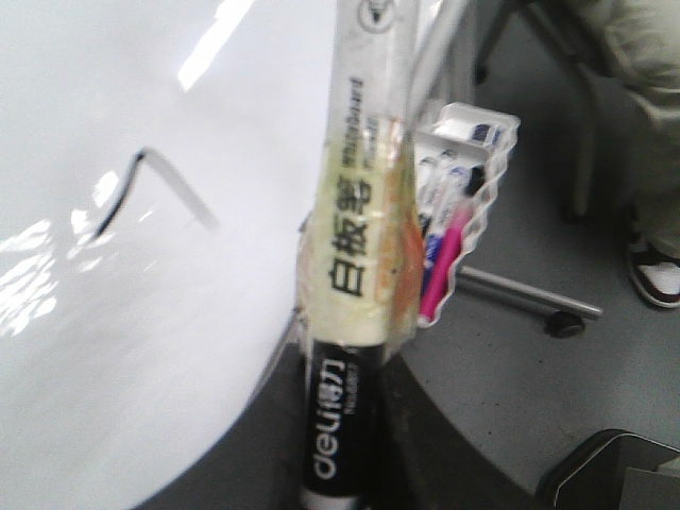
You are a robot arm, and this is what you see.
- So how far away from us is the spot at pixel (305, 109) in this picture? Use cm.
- Estimated at 29.3 centimeters.
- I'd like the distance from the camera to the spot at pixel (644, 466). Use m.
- Its depth is about 0.819 meters.
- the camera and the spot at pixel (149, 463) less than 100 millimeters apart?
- No
